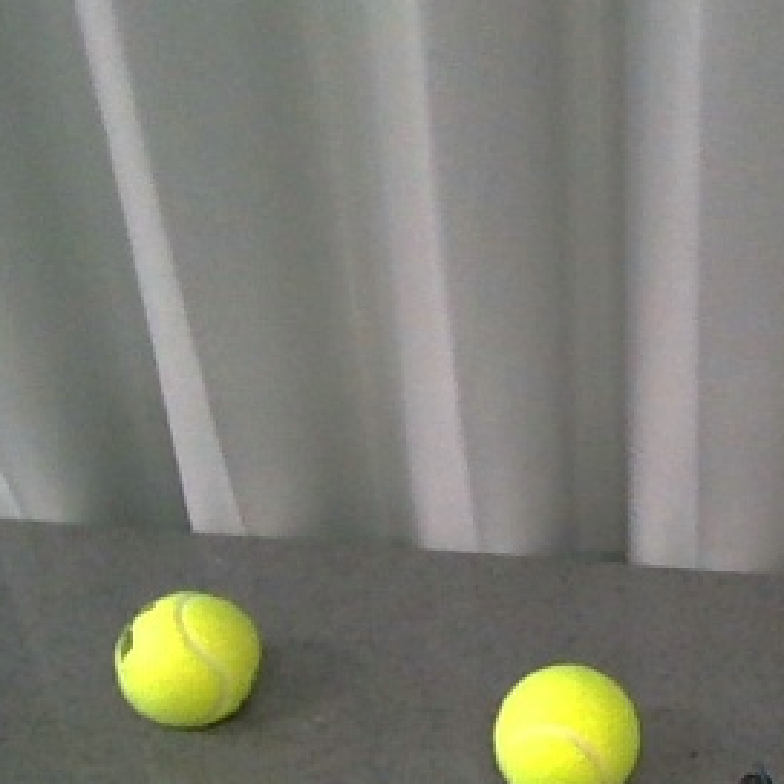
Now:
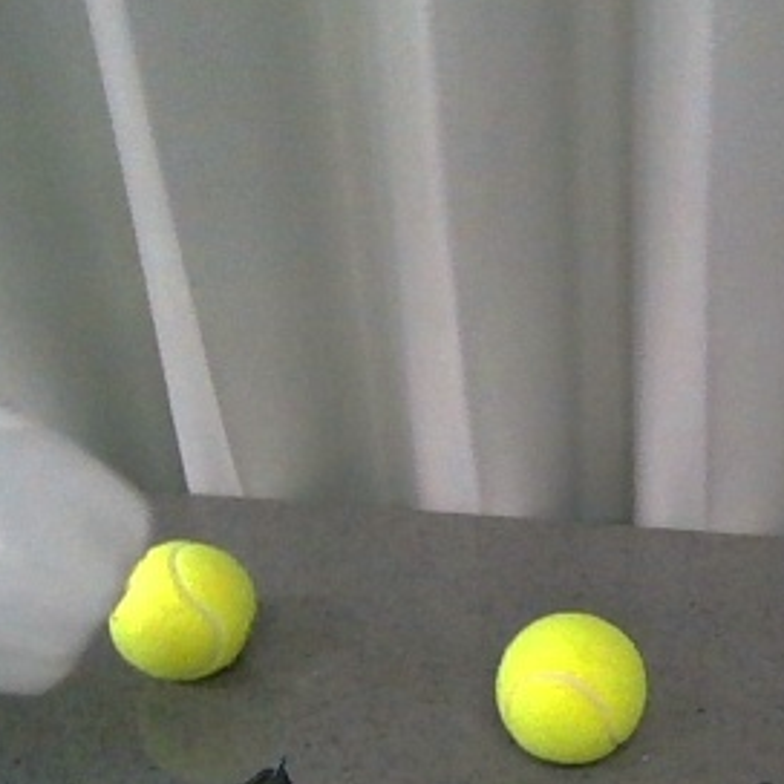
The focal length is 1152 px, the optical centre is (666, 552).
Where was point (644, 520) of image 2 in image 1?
[638, 557]
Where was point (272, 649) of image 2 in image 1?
[276, 695]
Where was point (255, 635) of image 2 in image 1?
[259, 682]
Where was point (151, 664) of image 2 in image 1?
[158, 713]
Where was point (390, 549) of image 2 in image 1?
[390, 587]
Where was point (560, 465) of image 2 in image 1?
[556, 502]
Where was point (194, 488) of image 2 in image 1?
[197, 526]
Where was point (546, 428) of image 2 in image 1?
[541, 466]
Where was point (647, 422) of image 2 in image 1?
[640, 462]
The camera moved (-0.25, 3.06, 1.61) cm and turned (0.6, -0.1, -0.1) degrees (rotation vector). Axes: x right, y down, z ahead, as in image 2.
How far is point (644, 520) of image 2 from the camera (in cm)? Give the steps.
In image 1: (638, 557)
Lens distortion: small
Without the rotation = (638, 557) rotated by (-0.6, 0.1, 0.1) degrees = (640, 569)
Shift in y = 569 - 520 = 49 px
Pixels from centre = 569 - 552 = 17 px
Depth = (focal length * move down - pixels from centre * move ahead) / shift = (1152 * 3.06 - 17 * 1.61) / 49 = (3525.12 - 27.37) / 49 = 3497.75 / 49 = 71.4 cm
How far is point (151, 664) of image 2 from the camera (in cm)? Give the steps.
In image 1: (158, 713)
Lens distortion: small
Without the rotation = (158, 713) rotated by (-0.6, 0.1, 0.1) degrees = (159, 724)
Shift in y = 724 - 664 = 60 px
Pixels from centre = 724 - 552 = 172 px
Depth = (focal length * move down - pixels from centre * move ahead) / shift = (1152 * 3.06 - 172 * 1.61) / 60 = (3525.12 - 276.92) / 60 = 3248.2 / 60 = 54.1 cm
